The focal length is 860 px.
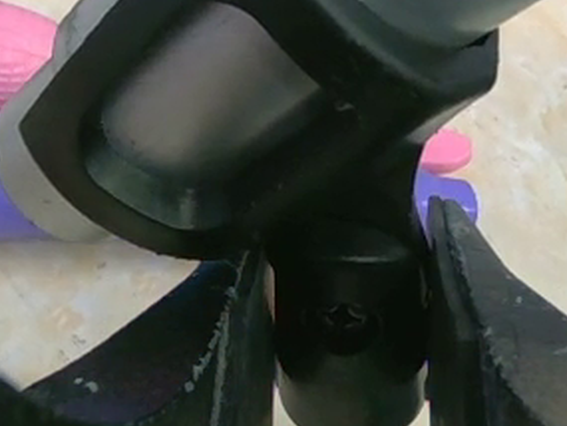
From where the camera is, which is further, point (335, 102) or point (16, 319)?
point (16, 319)

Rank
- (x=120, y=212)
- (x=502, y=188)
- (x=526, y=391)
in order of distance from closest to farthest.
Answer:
(x=526, y=391)
(x=120, y=212)
(x=502, y=188)

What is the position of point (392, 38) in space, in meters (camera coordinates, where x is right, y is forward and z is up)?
(0.011, 0.084, 0.017)

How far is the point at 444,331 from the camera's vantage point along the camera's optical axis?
0.355 ft

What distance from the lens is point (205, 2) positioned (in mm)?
85

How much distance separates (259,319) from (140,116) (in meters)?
0.026

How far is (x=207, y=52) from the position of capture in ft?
0.292

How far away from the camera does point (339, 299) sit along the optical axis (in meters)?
0.118

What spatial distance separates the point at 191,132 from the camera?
9.8 centimetres

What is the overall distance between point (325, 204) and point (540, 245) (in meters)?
0.288

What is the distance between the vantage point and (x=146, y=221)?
105 mm

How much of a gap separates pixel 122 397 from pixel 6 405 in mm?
38

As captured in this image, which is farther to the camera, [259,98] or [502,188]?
[502,188]

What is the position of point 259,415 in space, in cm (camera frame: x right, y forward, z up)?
(-0.2, 10.0, -2.2)

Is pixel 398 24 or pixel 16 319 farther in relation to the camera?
pixel 16 319

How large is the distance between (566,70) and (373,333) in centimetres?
37.9

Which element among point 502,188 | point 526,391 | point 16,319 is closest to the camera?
point 526,391

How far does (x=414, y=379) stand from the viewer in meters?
0.127

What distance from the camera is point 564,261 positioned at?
0.380 meters

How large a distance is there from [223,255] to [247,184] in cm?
1.4

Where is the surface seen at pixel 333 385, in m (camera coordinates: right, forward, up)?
(0.007, 0.125, -0.024)

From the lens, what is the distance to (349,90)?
0.086 m

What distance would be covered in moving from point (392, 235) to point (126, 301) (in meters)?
0.196
